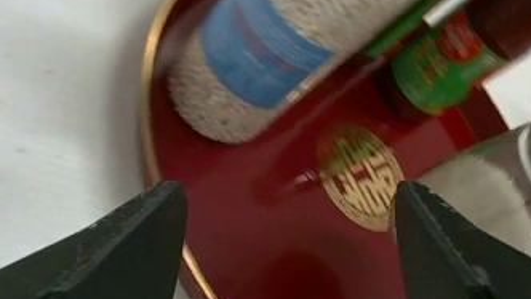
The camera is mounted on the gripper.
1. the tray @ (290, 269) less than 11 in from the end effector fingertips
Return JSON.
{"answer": true}
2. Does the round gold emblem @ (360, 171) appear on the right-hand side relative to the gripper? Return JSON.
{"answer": true}
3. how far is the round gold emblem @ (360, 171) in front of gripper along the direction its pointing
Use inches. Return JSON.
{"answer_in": 5.3}
